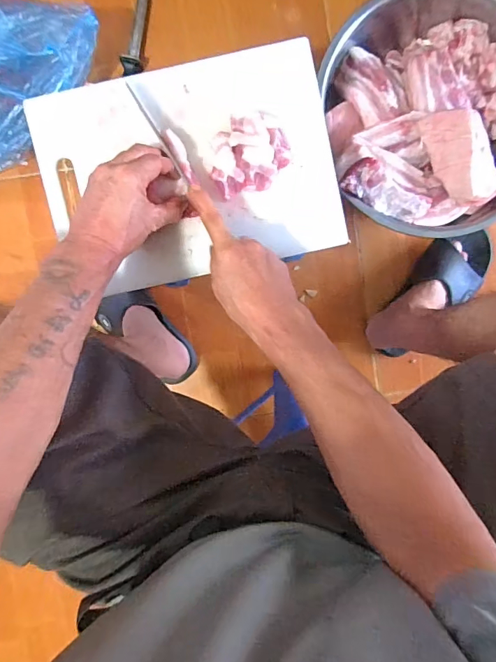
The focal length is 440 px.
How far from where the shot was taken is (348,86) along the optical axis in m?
0.657

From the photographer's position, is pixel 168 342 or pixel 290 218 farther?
pixel 168 342

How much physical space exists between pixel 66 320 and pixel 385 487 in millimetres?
287

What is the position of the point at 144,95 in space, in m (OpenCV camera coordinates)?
(-0.120, -0.275, 0.497)

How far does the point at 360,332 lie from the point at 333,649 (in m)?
0.596

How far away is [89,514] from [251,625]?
185mm

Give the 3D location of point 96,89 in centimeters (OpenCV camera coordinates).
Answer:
(-17.4, -28.1, 49.7)

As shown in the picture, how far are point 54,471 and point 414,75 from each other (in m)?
0.699

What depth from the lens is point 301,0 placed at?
2.306 ft

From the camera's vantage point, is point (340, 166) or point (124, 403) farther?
point (340, 166)

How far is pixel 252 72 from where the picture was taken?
497mm

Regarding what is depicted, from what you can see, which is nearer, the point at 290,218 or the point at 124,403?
the point at 124,403

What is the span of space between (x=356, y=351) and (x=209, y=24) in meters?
0.625

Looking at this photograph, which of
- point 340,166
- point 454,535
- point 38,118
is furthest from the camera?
point 340,166

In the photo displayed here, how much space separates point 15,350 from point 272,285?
8.89 inches

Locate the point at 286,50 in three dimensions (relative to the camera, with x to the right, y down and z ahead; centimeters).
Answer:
(4.5, -32.8, 49.1)

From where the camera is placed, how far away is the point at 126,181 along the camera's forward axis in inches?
16.68

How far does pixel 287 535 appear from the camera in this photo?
0.355m

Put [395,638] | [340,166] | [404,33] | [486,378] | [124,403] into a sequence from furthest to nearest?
[404,33] > [340,166] > [124,403] > [486,378] > [395,638]

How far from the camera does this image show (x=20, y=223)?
813 mm

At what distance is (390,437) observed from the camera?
1.125ft

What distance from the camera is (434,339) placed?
1.824 feet

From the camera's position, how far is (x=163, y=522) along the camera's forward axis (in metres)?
0.410
